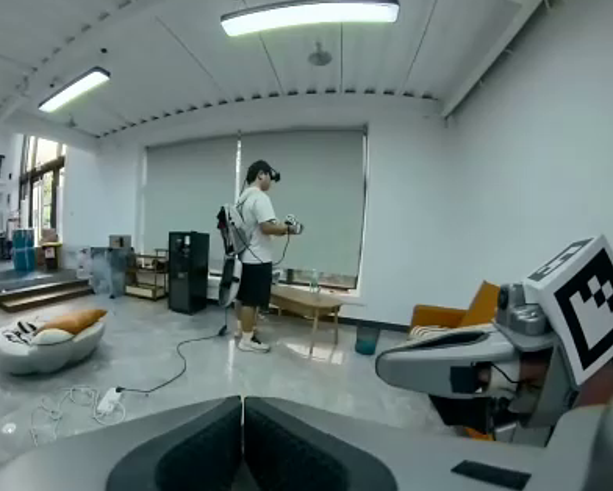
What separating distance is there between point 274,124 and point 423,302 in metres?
3.039

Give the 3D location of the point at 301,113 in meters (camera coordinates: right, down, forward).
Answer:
(-0.005, -1.713, 2.989)

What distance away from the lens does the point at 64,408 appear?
2.081 ft

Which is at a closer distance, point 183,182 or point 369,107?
point 369,107

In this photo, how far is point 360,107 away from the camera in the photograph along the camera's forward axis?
292.1 centimetres

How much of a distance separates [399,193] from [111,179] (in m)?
4.553

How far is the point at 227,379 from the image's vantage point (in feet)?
4.580

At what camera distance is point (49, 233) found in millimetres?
3261

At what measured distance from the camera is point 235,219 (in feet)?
6.146

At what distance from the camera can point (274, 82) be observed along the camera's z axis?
265.8cm

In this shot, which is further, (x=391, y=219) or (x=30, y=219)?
(x=30, y=219)

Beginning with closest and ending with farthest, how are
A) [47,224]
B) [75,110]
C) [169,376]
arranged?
[169,376], [75,110], [47,224]

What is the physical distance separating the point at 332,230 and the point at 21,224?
7.932m

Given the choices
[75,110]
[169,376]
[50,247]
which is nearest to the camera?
[169,376]

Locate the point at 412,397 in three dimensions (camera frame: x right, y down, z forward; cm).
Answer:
(82.0, 104.1, 149.8)

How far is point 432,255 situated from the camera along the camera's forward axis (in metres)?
2.988

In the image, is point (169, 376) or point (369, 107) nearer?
point (169, 376)

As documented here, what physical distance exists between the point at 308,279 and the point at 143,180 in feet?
10.457

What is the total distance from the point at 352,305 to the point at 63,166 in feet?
21.824

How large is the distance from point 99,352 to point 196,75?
309.9cm

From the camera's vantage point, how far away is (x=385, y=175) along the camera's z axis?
3.076 meters

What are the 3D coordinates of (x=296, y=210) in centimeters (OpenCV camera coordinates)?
(-13.1, -48.1, 327.9)

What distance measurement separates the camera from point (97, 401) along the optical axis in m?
0.799
